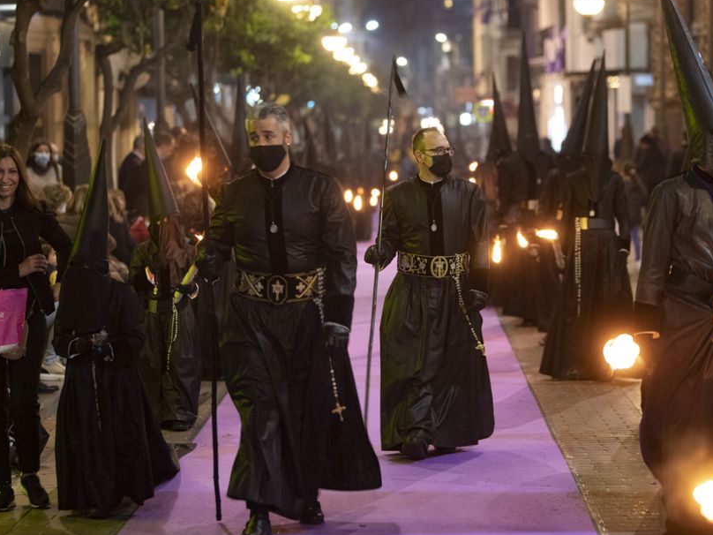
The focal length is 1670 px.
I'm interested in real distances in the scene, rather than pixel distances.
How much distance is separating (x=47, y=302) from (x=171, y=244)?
2.19 meters

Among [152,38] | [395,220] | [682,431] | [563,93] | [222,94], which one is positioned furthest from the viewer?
[563,93]

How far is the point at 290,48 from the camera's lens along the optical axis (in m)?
41.7

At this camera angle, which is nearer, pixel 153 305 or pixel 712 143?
pixel 712 143

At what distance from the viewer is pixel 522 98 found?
65.9 feet

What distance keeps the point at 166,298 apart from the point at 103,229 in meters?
2.88

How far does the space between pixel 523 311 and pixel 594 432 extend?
694cm

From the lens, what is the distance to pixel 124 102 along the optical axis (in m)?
23.4

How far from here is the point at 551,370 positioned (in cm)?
1371

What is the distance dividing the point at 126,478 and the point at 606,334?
18.8 ft

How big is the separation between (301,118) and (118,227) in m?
42.4

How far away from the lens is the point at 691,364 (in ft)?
24.3

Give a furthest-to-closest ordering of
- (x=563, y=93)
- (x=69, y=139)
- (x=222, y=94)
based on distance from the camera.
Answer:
(x=563, y=93), (x=222, y=94), (x=69, y=139)

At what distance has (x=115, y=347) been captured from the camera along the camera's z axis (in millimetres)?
8887

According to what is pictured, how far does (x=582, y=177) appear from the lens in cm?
1355

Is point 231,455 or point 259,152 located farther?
point 231,455

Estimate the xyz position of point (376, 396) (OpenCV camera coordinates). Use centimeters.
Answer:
(16, 103, 1327)

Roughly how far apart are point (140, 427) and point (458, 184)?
2653 millimetres

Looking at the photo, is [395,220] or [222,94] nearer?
[395,220]

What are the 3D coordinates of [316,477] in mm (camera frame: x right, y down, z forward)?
(-200, 1043, 8303)

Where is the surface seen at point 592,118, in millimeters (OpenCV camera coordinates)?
(1904, -1199, 13446)

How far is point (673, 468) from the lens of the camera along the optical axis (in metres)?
7.40

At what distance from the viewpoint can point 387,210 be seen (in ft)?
34.3
